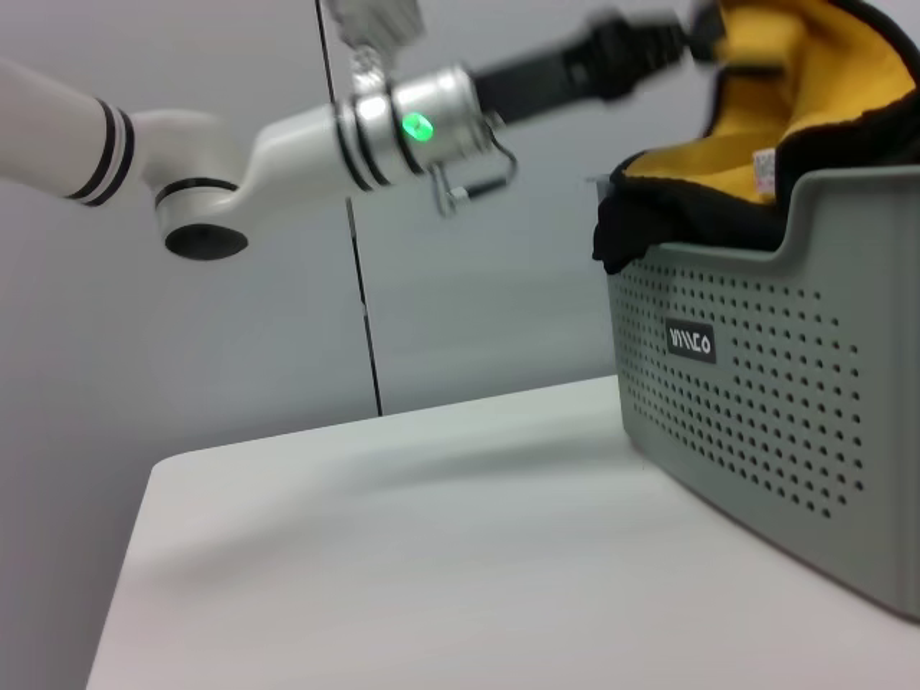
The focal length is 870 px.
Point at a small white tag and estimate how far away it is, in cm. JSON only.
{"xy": [768, 173], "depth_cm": 46.7}
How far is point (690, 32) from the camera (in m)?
0.499
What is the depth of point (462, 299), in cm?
85.0
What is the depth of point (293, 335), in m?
0.823
